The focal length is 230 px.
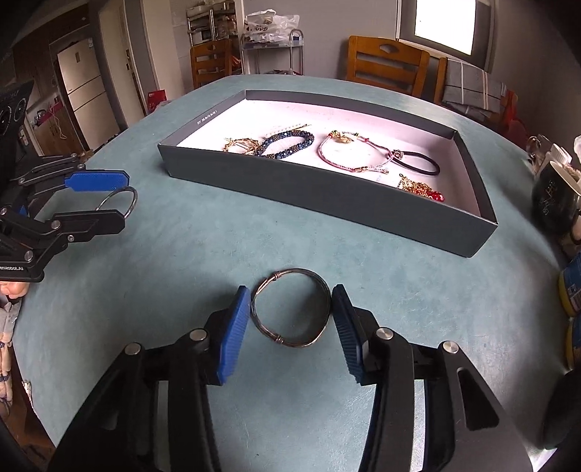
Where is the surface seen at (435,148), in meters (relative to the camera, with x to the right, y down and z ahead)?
(0.184, -0.111, 0.229)

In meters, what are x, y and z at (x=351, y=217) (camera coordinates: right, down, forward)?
(0.045, -0.013, 0.161)

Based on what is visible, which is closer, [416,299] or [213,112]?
[416,299]

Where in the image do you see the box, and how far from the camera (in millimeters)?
[329,202], 158 millimeters

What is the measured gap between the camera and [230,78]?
20.69 inches

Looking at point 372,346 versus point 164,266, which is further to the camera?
point 164,266

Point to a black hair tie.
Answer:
(421,163)

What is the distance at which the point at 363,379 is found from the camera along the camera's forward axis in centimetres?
6.4

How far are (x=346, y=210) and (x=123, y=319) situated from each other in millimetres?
177

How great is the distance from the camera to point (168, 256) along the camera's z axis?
0.150 metres

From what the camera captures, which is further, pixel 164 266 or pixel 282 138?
pixel 282 138

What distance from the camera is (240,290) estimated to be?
117 mm

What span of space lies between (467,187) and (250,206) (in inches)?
7.93

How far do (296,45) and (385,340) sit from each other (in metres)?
1.363

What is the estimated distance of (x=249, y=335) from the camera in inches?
4.56

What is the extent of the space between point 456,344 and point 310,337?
2.98 inches

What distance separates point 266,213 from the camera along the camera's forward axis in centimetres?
17.3

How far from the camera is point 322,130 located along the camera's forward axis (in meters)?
0.258

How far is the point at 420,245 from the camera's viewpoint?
0.149m
